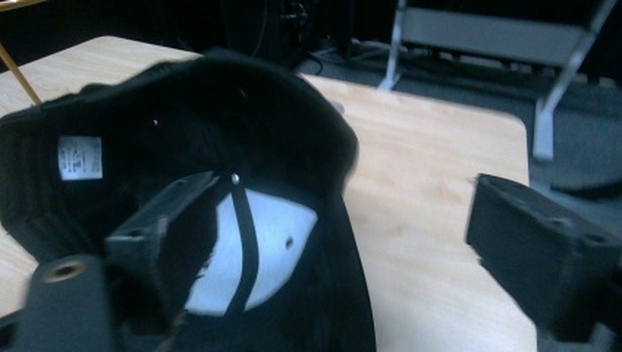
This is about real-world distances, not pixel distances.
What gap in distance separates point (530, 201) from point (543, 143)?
5.133 ft

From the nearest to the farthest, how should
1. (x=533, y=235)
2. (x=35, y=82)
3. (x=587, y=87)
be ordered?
(x=533, y=235) → (x=35, y=82) → (x=587, y=87)

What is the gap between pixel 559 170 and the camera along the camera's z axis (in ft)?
4.055

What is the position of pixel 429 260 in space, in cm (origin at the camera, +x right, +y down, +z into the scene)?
(9.9, 7.1, 26.6)

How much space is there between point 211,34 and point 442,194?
163.5 centimetres

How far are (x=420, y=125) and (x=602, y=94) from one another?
6.307ft

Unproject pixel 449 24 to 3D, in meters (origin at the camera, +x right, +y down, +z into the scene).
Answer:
(0.654, -0.712, 1.489)

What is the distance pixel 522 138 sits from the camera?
38.8 cm

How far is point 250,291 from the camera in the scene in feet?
0.787

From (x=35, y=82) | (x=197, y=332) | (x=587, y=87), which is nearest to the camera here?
(x=197, y=332)

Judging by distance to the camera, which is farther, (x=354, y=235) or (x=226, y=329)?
(x=354, y=235)

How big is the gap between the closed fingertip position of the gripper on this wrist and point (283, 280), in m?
0.154

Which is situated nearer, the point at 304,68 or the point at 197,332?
the point at 197,332

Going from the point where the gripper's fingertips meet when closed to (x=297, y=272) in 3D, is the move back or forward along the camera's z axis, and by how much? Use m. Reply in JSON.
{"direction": "forward", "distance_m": 0.135}

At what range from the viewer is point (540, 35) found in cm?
135.6

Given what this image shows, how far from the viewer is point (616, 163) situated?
1.264 metres

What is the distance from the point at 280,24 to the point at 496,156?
1530mm

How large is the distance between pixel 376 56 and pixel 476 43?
2.195 ft

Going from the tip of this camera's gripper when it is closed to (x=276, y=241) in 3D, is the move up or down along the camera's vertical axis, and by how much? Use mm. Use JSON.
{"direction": "down", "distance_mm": 47}

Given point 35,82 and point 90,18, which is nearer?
point 35,82

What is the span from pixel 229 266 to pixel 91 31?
4.859 ft

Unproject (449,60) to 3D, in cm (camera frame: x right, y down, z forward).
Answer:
(87.3, -72.1, 199.2)

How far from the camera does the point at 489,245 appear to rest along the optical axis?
0.085 meters

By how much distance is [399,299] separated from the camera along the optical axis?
24.1cm

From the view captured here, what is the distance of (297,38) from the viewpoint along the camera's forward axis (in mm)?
1912

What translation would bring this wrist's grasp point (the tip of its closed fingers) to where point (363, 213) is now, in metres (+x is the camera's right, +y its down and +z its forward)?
(0.041, 0.029, 0.192)

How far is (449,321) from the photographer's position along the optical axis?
22.8 centimetres
